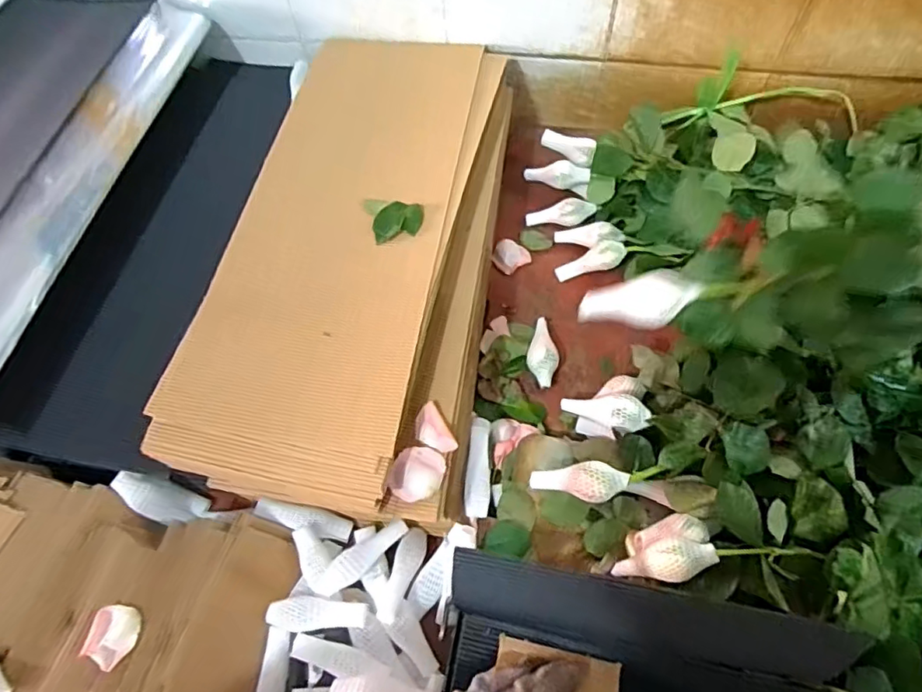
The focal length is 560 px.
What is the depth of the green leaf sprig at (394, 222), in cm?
57.5
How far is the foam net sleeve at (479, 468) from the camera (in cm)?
55.2
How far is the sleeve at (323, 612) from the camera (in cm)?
48.2
